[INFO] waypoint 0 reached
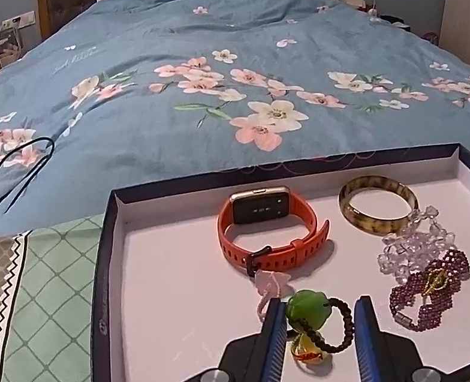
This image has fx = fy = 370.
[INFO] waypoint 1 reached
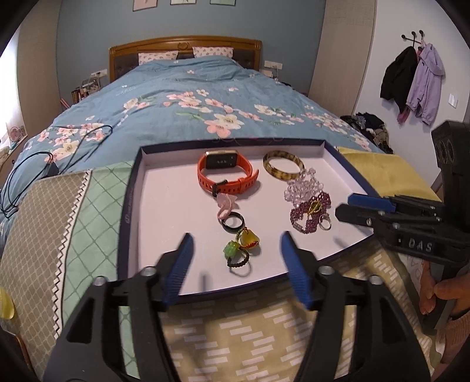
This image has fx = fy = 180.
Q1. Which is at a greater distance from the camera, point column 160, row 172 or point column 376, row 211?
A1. Point column 160, row 172.

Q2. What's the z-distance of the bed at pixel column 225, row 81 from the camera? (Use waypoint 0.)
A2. 664mm.

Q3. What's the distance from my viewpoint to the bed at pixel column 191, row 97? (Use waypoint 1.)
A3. 641mm.

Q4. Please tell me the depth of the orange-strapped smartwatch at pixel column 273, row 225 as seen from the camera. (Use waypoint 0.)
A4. 263mm.

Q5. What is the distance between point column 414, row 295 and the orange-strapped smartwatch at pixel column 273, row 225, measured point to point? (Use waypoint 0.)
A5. 110mm.

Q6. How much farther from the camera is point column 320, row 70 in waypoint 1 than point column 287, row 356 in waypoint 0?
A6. 1722mm.

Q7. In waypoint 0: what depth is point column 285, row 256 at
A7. 219mm.

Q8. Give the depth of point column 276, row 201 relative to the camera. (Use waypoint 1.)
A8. 207mm.

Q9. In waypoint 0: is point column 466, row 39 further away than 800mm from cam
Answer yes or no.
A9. Yes.

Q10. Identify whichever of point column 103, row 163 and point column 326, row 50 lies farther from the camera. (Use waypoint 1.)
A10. Point column 326, row 50.

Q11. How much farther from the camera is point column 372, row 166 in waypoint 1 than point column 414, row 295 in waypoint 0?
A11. 116mm.

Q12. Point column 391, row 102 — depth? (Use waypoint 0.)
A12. 665mm.

